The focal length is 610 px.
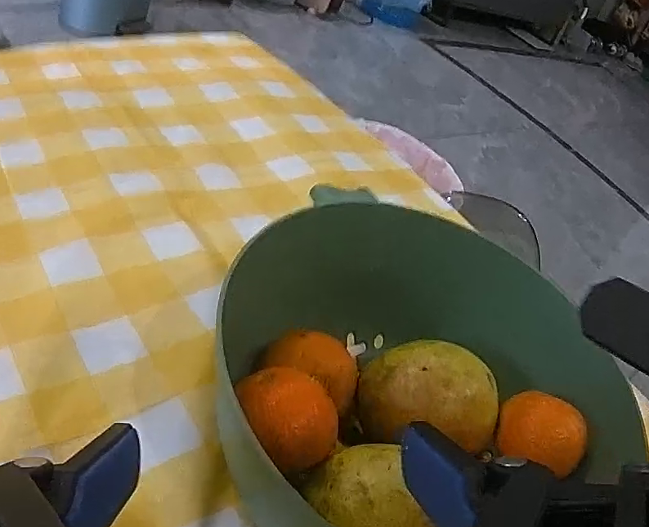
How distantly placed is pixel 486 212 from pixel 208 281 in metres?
0.56

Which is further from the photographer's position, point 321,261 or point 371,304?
point 371,304

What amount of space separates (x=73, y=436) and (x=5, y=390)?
39 mm

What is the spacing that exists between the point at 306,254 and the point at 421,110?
155.9 centimetres

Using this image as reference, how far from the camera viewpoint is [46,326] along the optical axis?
0.887 ft

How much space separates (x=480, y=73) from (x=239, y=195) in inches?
81.57

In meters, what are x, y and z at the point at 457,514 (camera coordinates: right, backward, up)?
(0.026, -0.106, -0.047)

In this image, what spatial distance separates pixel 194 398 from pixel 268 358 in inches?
1.53

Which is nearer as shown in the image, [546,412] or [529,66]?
[546,412]

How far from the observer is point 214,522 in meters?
0.23

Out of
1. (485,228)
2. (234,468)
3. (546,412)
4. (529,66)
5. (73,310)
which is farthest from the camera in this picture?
(529,66)

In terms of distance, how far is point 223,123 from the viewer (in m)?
0.46

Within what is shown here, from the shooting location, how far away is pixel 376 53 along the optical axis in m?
2.01

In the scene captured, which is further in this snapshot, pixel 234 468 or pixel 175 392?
pixel 175 392

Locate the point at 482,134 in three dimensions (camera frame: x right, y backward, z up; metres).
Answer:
(0.483, -1.784, 0.391)

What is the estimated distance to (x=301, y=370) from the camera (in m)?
0.26

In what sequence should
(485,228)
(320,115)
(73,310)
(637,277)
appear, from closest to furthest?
(73,310) → (320,115) → (485,228) → (637,277)

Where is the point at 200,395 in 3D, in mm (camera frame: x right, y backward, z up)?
(-56, -268, -59)

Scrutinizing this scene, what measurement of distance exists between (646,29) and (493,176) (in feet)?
11.68

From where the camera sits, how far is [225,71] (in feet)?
1.76

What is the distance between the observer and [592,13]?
3.67 meters

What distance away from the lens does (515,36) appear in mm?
3045

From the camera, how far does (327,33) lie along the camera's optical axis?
6.549 feet
